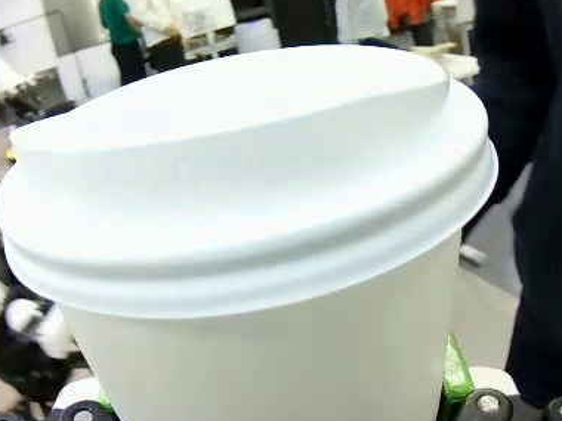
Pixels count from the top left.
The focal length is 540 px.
How far into the scene is the surface at 499,284, counting from the camera? [metres] Leave out the unit.
2.05
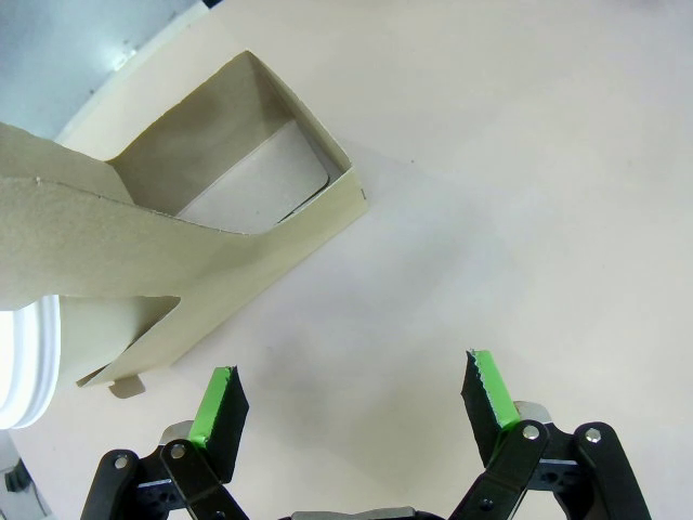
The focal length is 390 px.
How far into the scene is the surface at 264,76, counting from the camera? [metres] Leave out the unit.
0.20
